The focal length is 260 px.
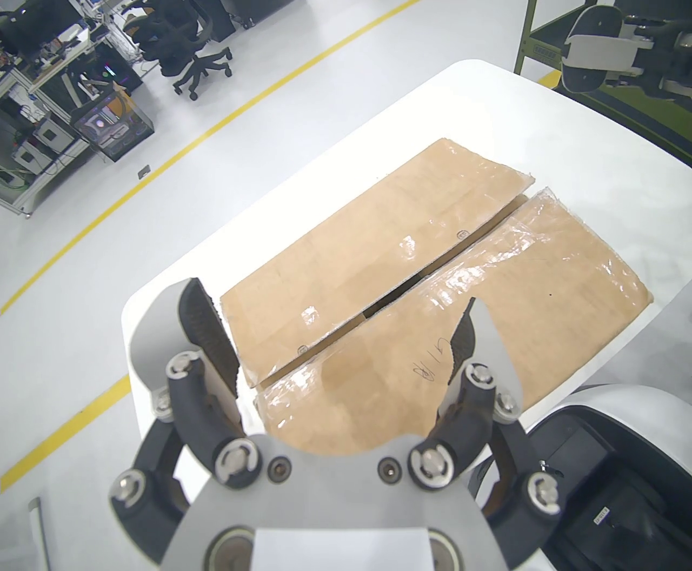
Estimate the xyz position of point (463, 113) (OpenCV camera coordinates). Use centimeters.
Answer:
(25.6, -35.4, 50.1)

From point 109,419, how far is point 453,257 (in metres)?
1.694

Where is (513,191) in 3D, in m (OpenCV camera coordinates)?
(0.161, -0.088, 0.226)

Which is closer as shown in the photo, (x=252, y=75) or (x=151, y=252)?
(x=151, y=252)

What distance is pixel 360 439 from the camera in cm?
19.4

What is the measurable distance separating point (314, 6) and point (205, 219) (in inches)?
103.19

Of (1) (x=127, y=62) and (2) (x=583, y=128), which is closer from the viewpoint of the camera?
(2) (x=583, y=128)

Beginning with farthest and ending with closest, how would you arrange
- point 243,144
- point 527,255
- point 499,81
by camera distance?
point 243,144 > point 499,81 > point 527,255

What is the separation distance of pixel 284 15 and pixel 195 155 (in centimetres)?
205.5

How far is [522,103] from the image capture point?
468 millimetres

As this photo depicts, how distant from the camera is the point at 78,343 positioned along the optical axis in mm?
1469

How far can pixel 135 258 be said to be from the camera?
63.44 inches

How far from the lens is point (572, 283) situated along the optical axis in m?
0.190

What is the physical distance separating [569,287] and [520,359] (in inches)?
2.72

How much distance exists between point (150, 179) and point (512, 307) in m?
2.522

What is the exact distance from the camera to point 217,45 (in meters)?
2.709

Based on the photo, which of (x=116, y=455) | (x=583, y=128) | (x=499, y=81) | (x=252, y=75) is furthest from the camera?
(x=252, y=75)

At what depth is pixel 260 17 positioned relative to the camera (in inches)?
103.45

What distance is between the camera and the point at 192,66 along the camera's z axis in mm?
2239

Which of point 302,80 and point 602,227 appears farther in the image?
point 302,80

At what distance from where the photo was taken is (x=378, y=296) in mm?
230

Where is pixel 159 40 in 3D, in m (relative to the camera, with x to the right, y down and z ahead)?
(-1.462, -2.058, 1.935)

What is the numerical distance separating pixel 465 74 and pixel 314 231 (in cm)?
56.9
